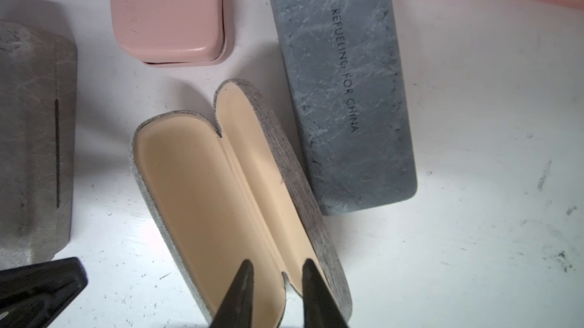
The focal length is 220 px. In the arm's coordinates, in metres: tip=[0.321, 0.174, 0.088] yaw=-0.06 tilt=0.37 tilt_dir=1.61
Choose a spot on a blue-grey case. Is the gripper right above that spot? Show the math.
Blue-grey case: pixel (342, 83)
Spot straight below the gripper: (279, 205)
Error right in the picture ≈ 0.037 m
Error up in the picture ≈ 0.082 m
Picture right, in the arm's axes = (cos(yaw), sin(yaw)) = (cos(-0.06), sin(-0.06)) = (0.998, -0.060)
Picture up, in the arm's axes = (-sin(yaw), cos(yaw)) = (0.060, 0.998)
Move = error right · picture right + error up · picture up = 0.037 · (0.998, -0.060) + 0.082 · (0.060, 0.998) = (0.042, 0.080) m
New position = tip + move = (0.321, 0.174) + (0.042, 0.080) = (0.363, 0.254) m
Length of the move = √(0.042² + 0.080²) = 0.090 m
Lined up (within 0.02 m)? 0.090 ≥ 0.02, so no
